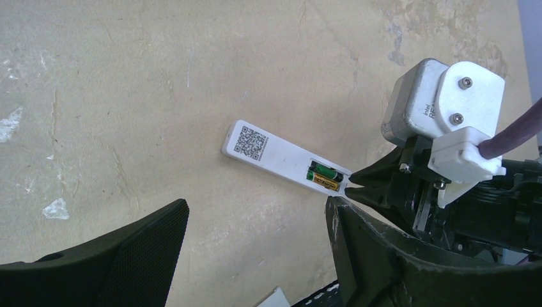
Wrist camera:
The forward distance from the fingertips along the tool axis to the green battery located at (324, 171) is 10.7 cm.
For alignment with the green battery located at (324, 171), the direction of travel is right.
